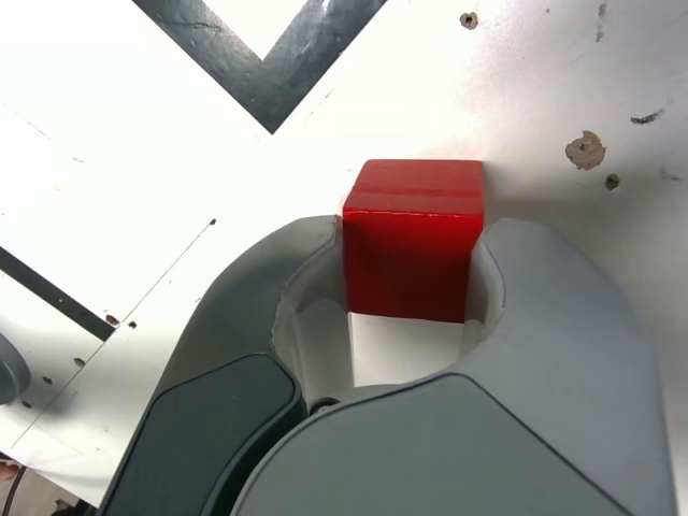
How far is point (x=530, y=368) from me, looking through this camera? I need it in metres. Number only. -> 0.063
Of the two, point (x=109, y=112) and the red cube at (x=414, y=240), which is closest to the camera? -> red cube at (x=414, y=240)
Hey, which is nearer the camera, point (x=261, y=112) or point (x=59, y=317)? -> point (x=261, y=112)
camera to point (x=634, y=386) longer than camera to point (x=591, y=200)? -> no
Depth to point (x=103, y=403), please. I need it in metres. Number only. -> 0.306
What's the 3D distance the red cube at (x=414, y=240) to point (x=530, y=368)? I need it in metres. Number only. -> 0.057
